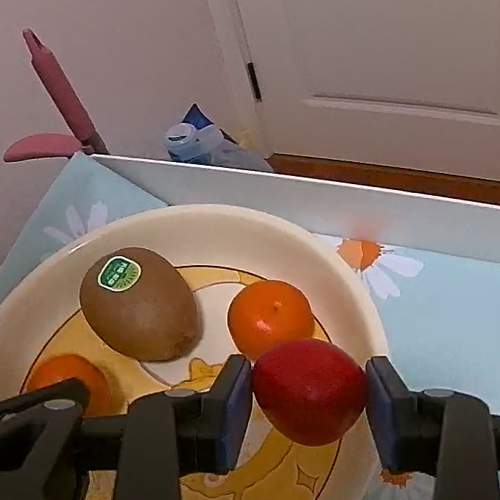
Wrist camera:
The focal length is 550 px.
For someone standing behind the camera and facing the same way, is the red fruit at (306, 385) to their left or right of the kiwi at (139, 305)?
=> Right
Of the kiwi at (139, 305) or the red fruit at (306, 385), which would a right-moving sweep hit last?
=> The red fruit
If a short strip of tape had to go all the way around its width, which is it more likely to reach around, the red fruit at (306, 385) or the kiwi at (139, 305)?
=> The red fruit
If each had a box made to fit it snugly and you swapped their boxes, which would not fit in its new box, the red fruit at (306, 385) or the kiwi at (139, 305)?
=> The kiwi
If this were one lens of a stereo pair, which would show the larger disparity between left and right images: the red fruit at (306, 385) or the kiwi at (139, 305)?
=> The red fruit
